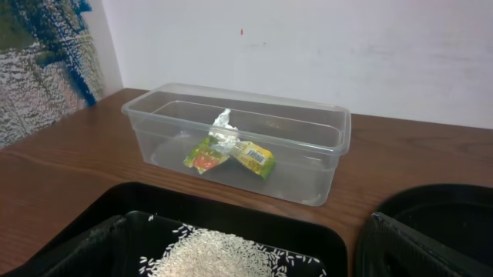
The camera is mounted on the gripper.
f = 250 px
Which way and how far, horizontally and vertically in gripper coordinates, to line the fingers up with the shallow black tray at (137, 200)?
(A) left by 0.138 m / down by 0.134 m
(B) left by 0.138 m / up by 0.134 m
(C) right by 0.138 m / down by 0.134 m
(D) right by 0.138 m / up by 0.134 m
A
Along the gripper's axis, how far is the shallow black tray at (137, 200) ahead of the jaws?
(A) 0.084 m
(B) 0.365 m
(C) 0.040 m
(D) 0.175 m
D
